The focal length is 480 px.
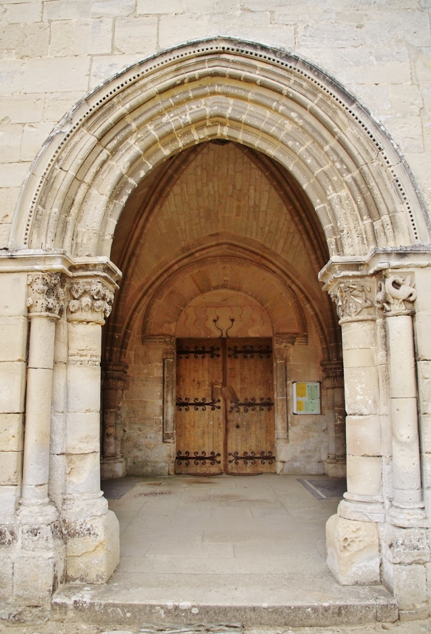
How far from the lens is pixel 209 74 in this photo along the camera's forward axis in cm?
387

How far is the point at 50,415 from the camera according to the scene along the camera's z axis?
11.3 feet

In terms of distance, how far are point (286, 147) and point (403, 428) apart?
2.37 meters

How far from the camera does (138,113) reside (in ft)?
12.6

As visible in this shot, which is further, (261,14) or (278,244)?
(278,244)

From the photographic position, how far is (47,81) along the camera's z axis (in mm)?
3822

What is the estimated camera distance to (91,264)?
3.68 metres

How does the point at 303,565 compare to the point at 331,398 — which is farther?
the point at 331,398

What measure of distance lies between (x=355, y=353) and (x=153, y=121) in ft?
8.05

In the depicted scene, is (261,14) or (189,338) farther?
(189,338)

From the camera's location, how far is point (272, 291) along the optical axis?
765 cm

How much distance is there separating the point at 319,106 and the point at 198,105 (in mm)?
977

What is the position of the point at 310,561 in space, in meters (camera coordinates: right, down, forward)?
(0.72, 1.85, 3.64)

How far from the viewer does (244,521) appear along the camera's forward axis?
468cm

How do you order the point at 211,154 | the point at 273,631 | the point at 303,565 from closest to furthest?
the point at 273,631 → the point at 303,565 → the point at 211,154

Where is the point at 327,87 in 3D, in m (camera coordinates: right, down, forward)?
(0.87, -1.78, 3.71)

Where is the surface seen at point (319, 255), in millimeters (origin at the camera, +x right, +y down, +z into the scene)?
(1475, -870, 6824)

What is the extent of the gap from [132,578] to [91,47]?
406 cm

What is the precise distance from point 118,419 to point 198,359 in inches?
61.7

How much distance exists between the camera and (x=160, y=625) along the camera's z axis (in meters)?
2.92

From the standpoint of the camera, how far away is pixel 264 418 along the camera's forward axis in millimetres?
7645

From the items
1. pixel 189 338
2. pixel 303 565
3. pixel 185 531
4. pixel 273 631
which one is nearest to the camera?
pixel 273 631

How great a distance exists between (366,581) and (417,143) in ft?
10.4
